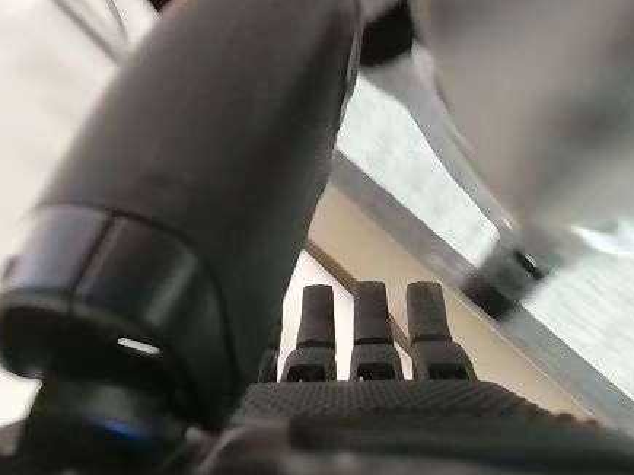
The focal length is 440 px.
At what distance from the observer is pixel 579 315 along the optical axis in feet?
1.871

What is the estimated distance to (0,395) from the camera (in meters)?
0.334

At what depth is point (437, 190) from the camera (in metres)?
0.637

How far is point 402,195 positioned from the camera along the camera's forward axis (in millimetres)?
654

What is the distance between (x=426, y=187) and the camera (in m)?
0.644
